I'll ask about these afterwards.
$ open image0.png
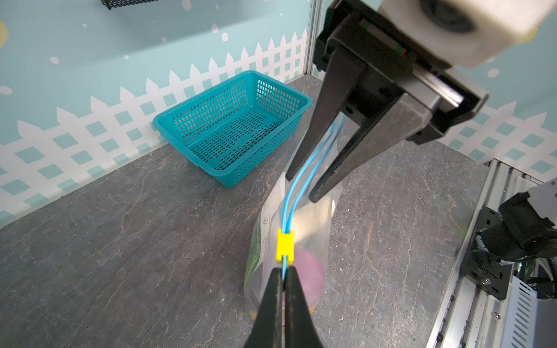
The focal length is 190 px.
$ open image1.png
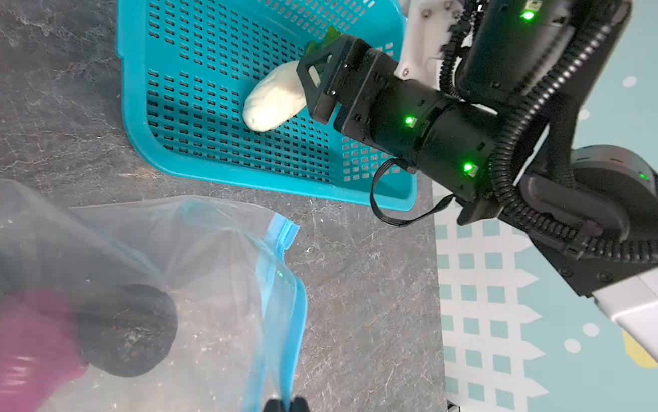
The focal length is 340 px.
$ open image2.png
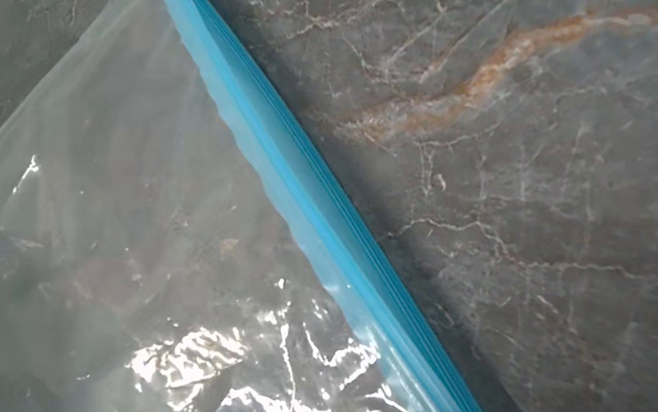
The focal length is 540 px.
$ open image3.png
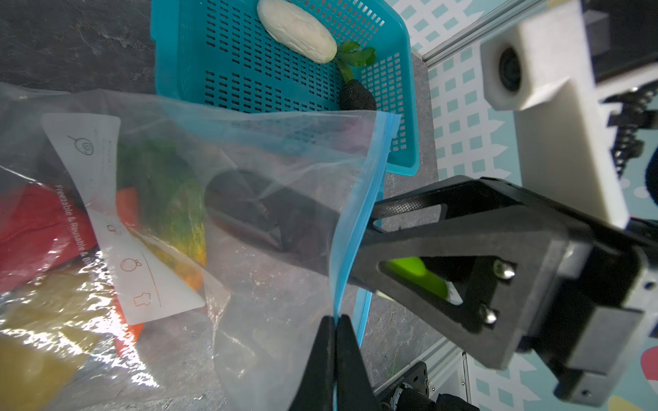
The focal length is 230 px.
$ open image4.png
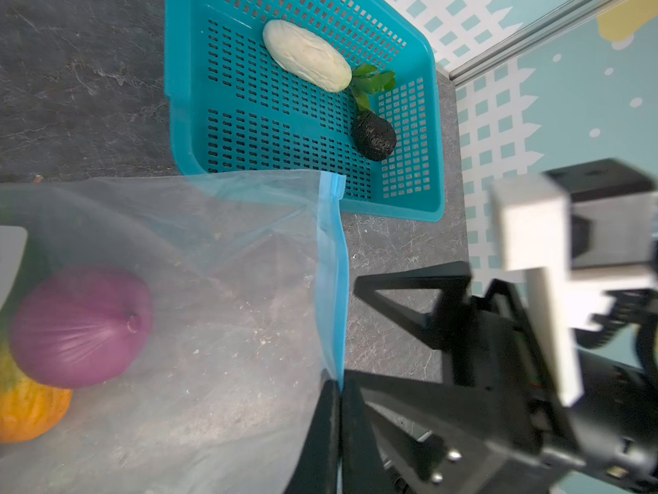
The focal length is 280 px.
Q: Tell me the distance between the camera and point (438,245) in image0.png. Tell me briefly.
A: The depth of point (438,245) in image0.png is 420 mm.
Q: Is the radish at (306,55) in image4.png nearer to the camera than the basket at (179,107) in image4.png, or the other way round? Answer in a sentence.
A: Between the basket at (179,107) in image4.png and the radish at (306,55) in image4.png, the one more in the foreground is the basket.
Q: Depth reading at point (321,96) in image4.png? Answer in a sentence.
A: The camera sees point (321,96) in image4.png at a depth of 405 mm.
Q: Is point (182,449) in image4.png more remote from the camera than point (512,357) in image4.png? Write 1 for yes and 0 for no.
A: 1
